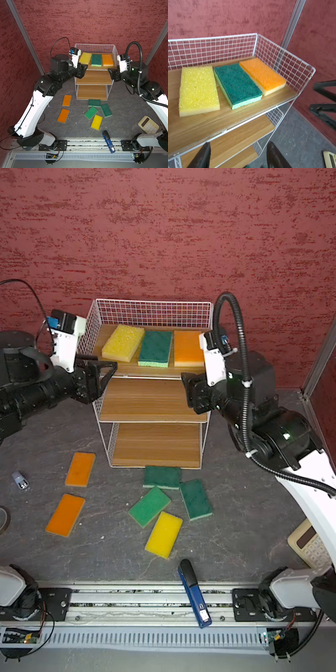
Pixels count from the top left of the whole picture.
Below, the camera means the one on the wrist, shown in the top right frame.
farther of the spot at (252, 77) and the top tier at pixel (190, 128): spot at (252, 77)
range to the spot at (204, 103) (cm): 18.4
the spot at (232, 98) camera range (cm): 21.1
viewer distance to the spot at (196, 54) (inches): 17.0
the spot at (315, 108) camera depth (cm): 19.3
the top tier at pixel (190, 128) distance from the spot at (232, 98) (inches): 3.3
